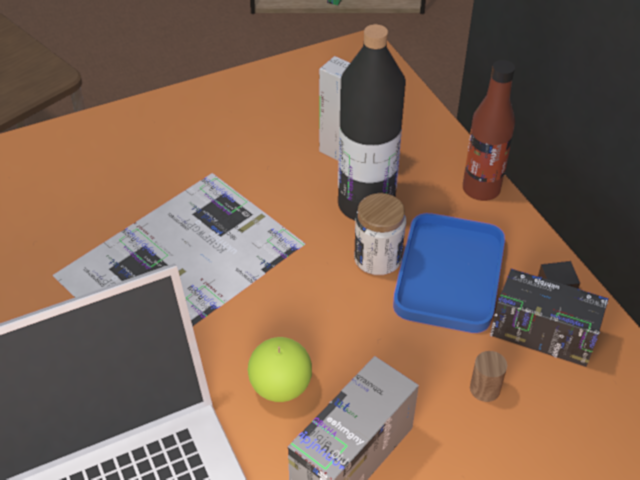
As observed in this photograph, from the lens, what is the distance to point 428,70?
2.991m

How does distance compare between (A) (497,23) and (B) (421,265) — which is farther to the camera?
(A) (497,23)

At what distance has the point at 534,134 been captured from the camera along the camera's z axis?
176.0cm

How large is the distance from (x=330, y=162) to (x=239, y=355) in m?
0.392

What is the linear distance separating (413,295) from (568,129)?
21.63 inches

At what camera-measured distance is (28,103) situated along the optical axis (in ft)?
7.092

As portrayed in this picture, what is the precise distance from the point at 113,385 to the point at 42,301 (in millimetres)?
259

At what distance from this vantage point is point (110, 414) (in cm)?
110.6

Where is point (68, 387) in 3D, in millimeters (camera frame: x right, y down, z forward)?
(-288, 169, 1065)

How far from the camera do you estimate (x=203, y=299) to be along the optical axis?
129.1cm

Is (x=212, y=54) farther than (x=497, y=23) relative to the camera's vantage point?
Yes

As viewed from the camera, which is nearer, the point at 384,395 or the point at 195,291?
the point at 384,395

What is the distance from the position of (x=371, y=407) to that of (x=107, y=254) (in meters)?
0.494

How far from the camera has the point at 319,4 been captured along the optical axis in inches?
126.31

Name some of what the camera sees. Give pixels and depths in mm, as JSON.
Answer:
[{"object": "jar", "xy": [379, 234], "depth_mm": 1256}, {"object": "bottle", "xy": [370, 123], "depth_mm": 1245}]

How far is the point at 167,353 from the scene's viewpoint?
1.102m

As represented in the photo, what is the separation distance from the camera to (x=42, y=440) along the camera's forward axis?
108.2 centimetres

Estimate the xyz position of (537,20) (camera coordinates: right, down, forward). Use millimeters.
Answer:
(382, -385, 1632)
